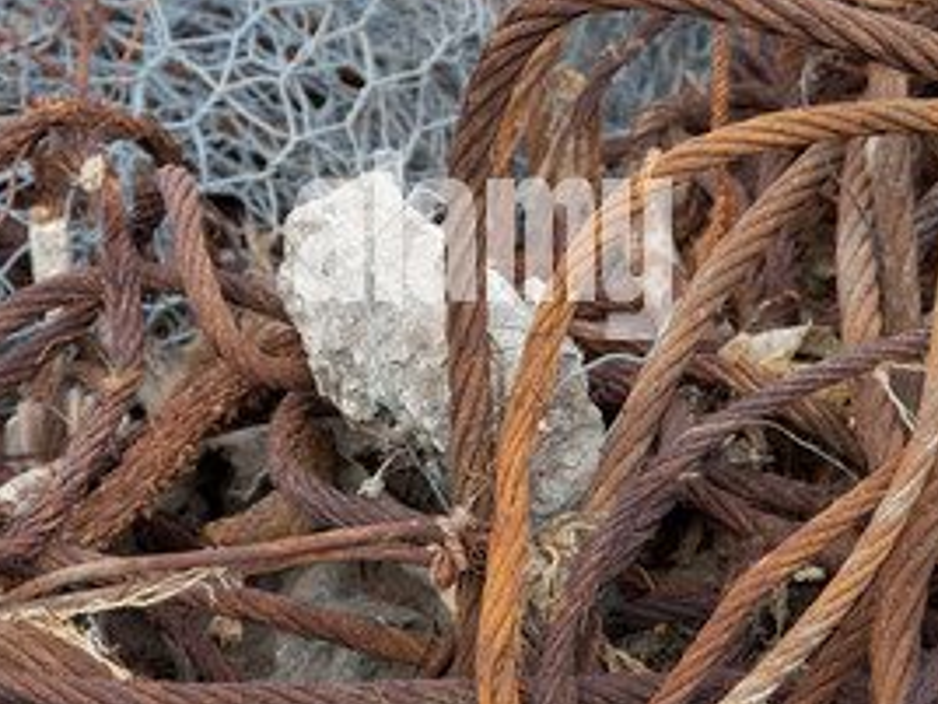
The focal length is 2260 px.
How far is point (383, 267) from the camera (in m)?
1.285
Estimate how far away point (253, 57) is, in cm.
169.1
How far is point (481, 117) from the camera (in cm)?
115.7
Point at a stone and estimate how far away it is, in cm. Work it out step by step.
Pixel: (404, 334)
Edges: (288, 215), (586, 488)
Size in pixels = √((586 - 288)² + (488 - 215)²) = 404 px
Physical size ≈ 23.0 cm
Depth = focal length × physical size / size in pixels = 2260 × 23.0 / 404 = 128.7 cm
